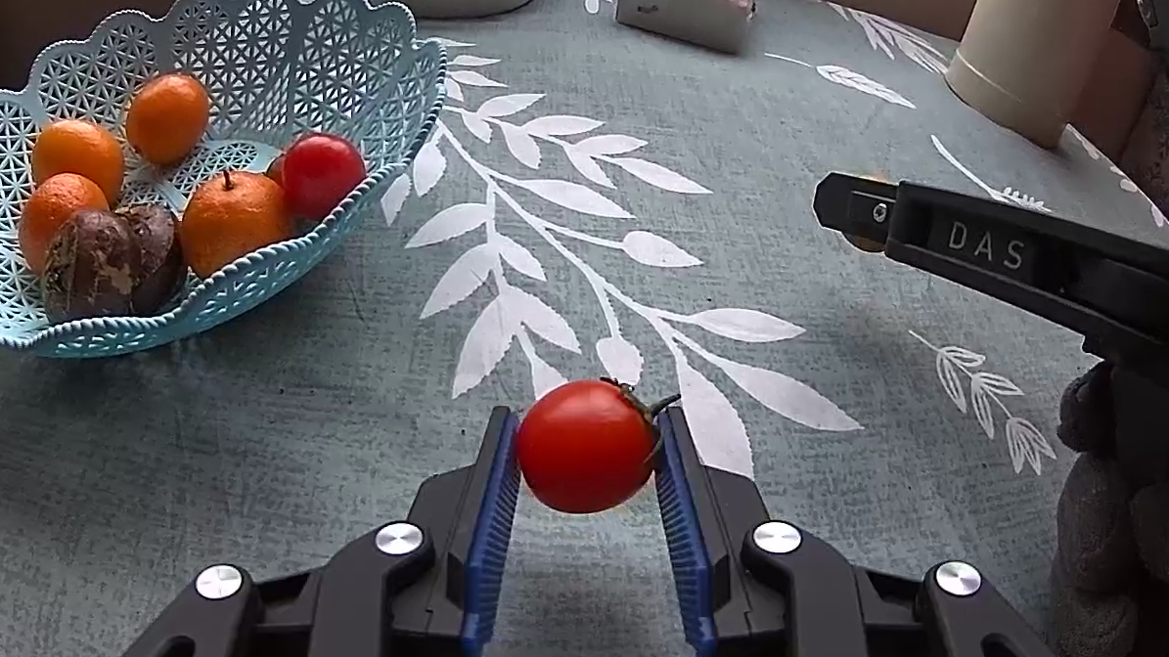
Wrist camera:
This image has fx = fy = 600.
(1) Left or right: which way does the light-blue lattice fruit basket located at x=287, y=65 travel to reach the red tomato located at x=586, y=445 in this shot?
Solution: right
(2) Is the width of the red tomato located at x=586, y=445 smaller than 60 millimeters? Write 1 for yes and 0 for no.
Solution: 1
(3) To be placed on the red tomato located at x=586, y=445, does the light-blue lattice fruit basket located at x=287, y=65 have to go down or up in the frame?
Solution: down
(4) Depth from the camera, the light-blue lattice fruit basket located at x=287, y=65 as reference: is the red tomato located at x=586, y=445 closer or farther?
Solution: closer
